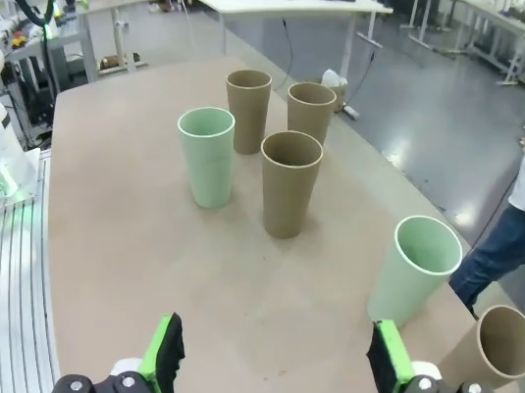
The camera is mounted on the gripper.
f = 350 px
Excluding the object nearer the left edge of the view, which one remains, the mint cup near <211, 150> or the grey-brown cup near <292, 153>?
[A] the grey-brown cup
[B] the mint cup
A

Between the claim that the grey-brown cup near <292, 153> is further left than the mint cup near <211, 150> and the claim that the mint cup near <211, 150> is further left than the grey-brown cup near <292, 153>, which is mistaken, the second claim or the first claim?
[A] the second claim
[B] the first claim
B

